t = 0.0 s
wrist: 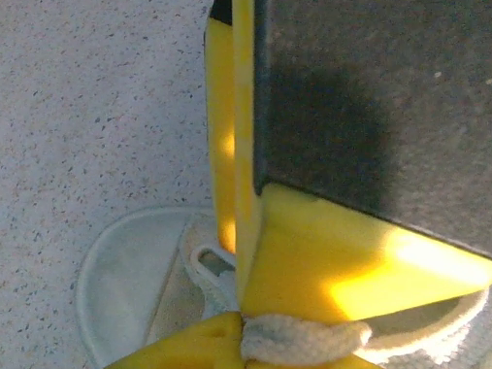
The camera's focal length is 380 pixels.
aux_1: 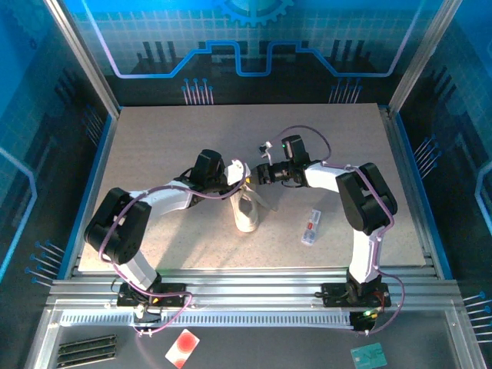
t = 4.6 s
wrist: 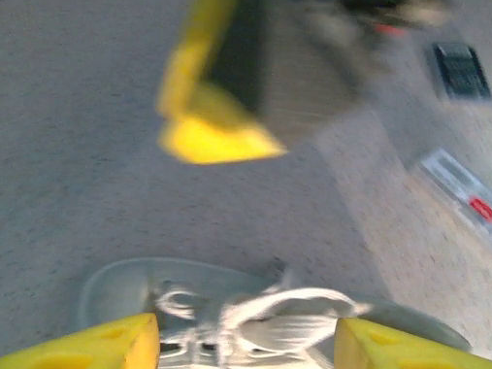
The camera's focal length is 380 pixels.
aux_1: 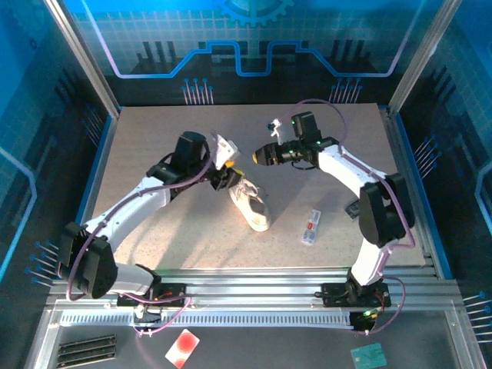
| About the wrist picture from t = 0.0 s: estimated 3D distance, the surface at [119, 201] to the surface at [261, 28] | 20cm |
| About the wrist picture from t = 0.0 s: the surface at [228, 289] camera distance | 12cm |
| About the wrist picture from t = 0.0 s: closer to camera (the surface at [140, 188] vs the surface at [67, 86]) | the surface at [140, 188] |
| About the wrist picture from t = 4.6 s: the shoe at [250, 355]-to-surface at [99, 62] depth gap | 21cm |
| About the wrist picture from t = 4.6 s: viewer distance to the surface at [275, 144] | 12cm |
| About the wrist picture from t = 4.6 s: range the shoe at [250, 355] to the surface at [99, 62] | 35cm |
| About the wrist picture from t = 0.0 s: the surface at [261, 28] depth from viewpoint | 4cm |
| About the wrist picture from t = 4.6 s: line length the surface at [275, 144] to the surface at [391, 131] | 30cm |
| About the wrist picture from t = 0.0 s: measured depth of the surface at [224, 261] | 13cm |
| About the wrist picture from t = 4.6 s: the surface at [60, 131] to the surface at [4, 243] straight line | 12cm |
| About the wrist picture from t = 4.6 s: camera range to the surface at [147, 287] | 24cm |
